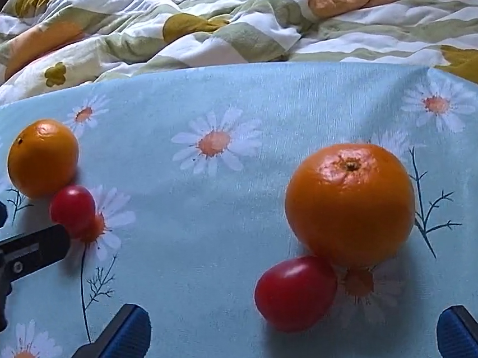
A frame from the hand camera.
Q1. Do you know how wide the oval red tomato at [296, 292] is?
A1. 3.5cm or so.

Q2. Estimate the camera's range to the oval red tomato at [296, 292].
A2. 13.4cm.

